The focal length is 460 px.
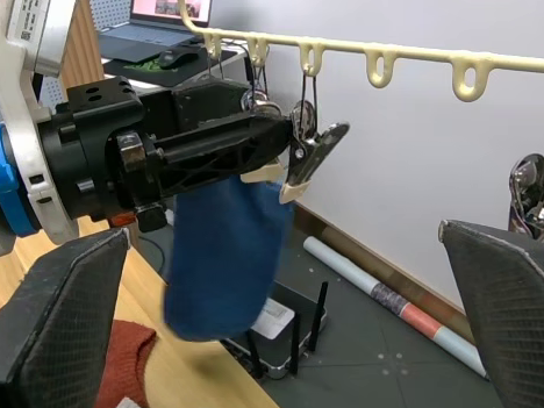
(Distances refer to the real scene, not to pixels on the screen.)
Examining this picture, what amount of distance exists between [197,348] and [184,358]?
0.013m

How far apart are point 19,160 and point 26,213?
0.076ft

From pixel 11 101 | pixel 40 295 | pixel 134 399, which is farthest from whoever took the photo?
pixel 134 399

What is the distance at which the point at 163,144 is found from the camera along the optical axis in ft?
0.597

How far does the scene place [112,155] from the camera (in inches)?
7.07

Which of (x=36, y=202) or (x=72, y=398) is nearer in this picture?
(x=72, y=398)

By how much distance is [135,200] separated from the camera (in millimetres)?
187

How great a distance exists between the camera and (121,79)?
0.634ft

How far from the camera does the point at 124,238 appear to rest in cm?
10.2

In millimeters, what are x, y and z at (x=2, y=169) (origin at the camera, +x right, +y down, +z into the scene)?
(-101, -13, 164)

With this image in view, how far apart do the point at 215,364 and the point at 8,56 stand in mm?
263

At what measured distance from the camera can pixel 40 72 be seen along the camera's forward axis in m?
0.163

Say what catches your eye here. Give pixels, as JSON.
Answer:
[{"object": "blue sock", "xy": [226, 264]}]

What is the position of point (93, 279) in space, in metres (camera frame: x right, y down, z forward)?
(-0.032, 0.014, 0.080)

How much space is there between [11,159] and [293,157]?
0.381ft

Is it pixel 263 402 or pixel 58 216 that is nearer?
pixel 58 216

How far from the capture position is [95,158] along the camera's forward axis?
17.4 cm

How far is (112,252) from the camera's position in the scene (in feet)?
0.301
